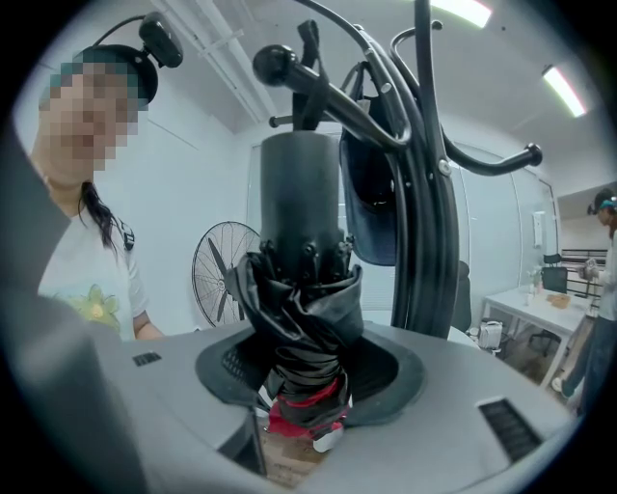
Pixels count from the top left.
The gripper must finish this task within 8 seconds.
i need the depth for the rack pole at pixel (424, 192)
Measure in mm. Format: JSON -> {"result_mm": 91}
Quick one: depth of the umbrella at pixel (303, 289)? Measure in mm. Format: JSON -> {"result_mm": 71}
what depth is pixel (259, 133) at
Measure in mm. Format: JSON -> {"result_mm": 1365}
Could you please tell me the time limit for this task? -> 8 seconds.
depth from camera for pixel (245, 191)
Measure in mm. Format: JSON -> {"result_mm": 1374}
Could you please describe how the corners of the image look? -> Dark, with a circular fisheye vignette.
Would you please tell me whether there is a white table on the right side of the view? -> Yes, there is.
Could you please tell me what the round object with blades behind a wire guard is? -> It is a fan.
